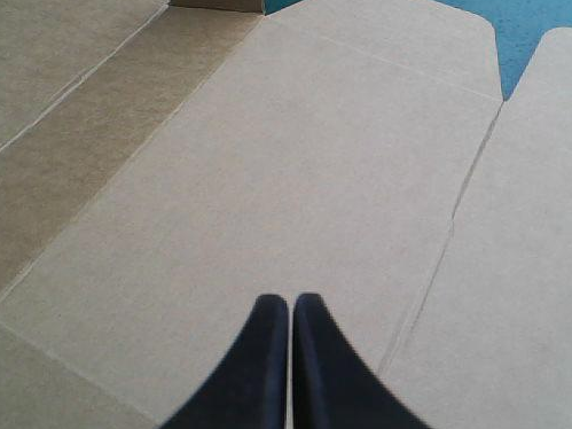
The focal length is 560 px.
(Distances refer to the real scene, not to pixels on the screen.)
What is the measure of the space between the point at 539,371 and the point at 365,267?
9.5cm

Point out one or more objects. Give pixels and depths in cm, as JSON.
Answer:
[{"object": "lid panel", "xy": [294, 165], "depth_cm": 35.2}]

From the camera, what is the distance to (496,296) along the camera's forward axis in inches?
11.75

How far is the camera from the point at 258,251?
1.029ft

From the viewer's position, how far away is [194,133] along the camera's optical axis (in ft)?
1.207

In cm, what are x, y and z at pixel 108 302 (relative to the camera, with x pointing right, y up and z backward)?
(-9.2, -4.5, -29.6)

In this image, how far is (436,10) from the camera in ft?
1.469

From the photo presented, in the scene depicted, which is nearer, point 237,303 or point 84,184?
point 237,303

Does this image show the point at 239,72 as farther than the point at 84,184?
Yes

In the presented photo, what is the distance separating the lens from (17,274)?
30.6 centimetres

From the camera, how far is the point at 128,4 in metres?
0.457

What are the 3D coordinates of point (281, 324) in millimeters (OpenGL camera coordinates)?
(-1, -20, -104)

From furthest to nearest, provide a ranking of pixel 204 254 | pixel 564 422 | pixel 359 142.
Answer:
pixel 359 142
pixel 204 254
pixel 564 422

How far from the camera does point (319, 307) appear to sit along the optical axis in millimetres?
111

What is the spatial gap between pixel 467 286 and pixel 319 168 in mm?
111

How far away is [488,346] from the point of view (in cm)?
28.2

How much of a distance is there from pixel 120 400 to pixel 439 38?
0.333m

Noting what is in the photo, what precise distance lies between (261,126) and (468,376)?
195 mm
